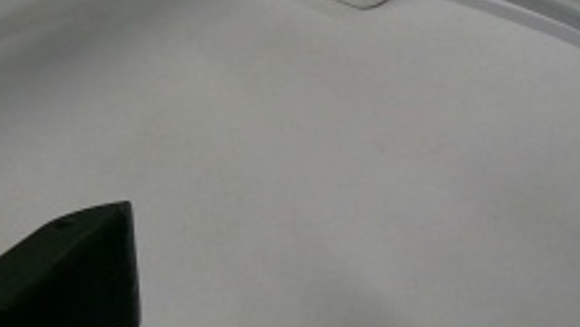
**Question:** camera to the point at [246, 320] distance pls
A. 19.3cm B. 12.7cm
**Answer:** A.

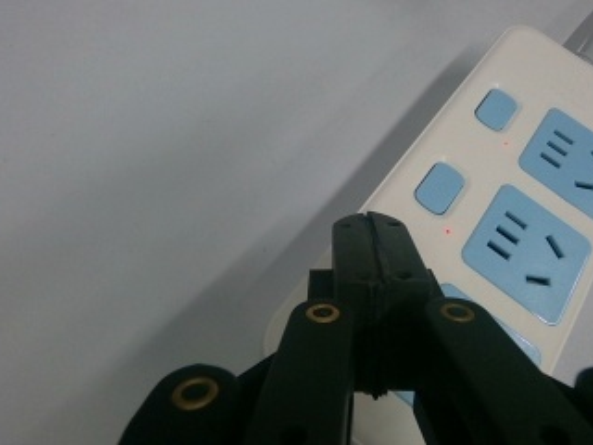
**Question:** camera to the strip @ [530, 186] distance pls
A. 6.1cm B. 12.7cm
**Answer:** B.

